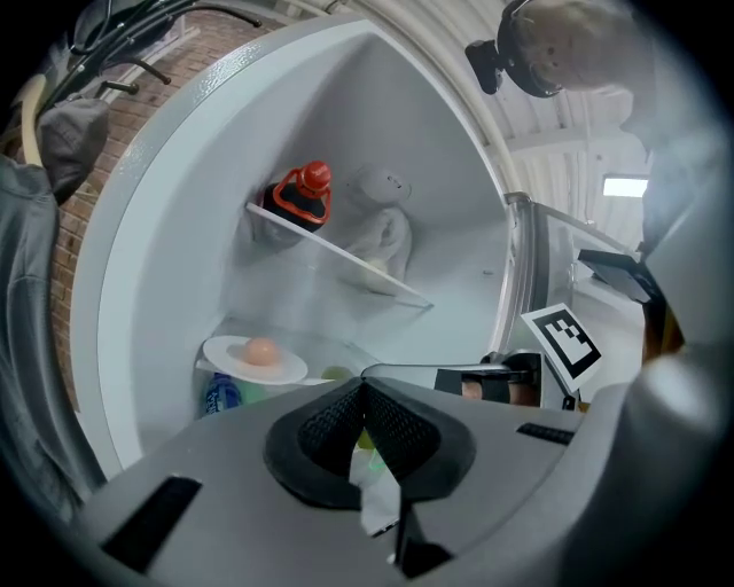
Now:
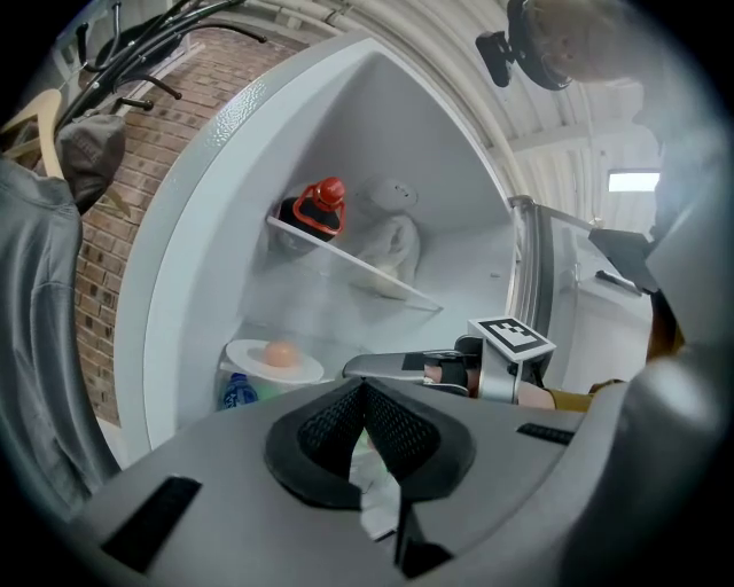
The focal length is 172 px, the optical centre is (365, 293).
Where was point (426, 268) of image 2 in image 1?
[417, 264]
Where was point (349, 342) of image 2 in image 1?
[336, 339]
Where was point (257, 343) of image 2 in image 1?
[238, 339]
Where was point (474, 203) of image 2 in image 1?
[469, 198]
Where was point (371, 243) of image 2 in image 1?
[361, 236]
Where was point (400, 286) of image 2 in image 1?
[391, 281]
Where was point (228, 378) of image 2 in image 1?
[211, 376]
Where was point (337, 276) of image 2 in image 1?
[325, 270]
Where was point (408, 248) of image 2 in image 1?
[400, 242]
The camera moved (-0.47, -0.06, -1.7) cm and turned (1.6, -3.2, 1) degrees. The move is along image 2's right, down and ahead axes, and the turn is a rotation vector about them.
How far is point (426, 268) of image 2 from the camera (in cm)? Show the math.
Match in image 1: (417, 264)
Lens distortion: small
With the camera's turn undone = (417, 264) rotated by (-1.6, 3.2, -1) degrees = (427, 267)
Shift in x = 427 - 426 = 1 px, too small to triangulate
Depth ≈ 48.3 cm
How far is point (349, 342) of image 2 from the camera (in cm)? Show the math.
Match in image 1: (336, 339)
Lens distortion: small
With the camera's turn undone = (336, 339) rotated by (-1.6, 3.2, -1) degrees = (346, 344)
Shift in x = 346 - 349 = -3 px, too small to triangulate
Depth ≈ 58.8 cm
